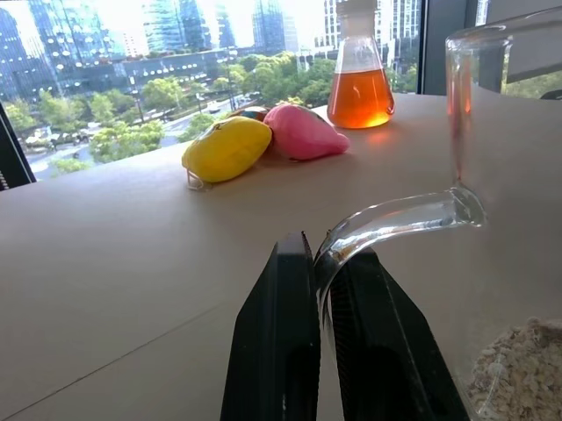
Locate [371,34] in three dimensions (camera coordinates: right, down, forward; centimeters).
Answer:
(11.4, -22.3, 45.2)

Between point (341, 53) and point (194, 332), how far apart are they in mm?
426

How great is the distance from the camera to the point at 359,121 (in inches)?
18.34

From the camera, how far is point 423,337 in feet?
0.207

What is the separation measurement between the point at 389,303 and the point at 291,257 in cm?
2.2

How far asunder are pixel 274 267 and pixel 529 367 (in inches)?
4.49

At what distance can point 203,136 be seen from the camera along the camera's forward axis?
1.178 feet

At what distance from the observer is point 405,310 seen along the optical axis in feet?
0.220

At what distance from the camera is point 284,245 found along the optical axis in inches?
3.17

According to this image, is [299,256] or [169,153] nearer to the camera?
[299,256]

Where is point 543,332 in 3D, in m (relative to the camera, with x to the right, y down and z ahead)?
(0.099, 0.048, 0.132)

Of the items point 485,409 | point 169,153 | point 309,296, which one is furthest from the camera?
point 169,153

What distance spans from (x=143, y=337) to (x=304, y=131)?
25.7 cm

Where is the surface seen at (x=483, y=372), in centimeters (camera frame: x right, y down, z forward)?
(7.3, 6.0, 12.6)

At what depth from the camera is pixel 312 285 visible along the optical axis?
0.231 feet

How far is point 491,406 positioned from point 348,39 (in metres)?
0.447

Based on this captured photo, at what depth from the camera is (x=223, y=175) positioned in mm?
350

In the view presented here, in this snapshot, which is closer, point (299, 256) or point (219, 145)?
point (299, 256)

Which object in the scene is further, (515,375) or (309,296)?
(515,375)

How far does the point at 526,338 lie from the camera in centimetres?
13.3

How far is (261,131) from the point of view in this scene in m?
0.367

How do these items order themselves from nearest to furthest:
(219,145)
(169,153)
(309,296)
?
(309,296) → (219,145) → (169,153)

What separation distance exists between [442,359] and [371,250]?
26 millimetres
